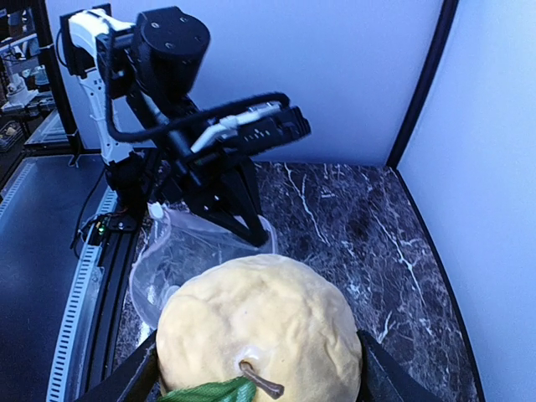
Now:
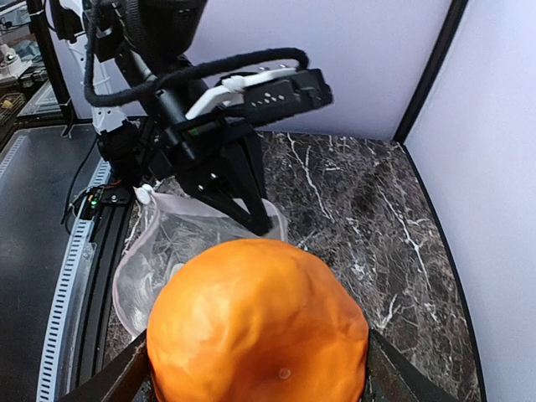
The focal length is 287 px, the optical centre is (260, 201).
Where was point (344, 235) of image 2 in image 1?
[340, 258]
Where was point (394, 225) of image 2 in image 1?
[387, 246]
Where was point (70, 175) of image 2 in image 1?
[78, 203]
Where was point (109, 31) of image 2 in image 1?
[121, 73]
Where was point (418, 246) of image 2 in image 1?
[411, 265]
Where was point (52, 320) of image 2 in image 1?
[61, 339]
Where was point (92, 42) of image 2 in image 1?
[108, 83]
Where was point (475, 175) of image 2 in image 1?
[463, 194]
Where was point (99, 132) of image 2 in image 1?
[107, 163]
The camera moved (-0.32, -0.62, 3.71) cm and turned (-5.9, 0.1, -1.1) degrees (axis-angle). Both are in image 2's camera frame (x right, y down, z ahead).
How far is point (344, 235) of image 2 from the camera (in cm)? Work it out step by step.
In image 1: (340, 258)
Lens distortion: small
Corrected for the turn = (340, 258) rotated by (5.9, -0.1, 1.1) degrees = (337, 229)
Disparity in x = 337 - 344 = -7 px, too small to triangulate
Estimated depth ≈ 57.4 cm
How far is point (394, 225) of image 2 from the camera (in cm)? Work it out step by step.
In image 1: (387, 246)
Lens distortion: too large to triangulate
Estimated depth ≈ 59.9 cm
